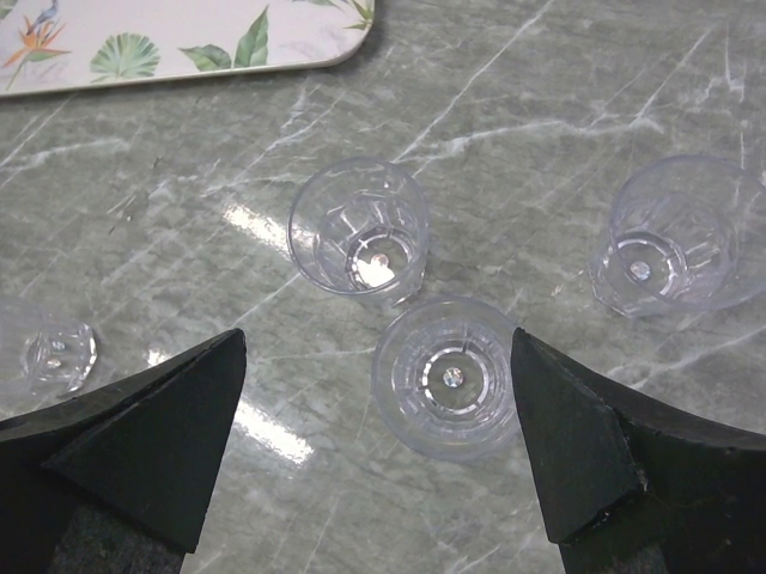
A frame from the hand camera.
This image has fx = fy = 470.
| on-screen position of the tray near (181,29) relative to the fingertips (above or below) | above |
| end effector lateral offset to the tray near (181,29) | left by 0.192m |
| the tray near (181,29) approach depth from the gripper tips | 0.373m |
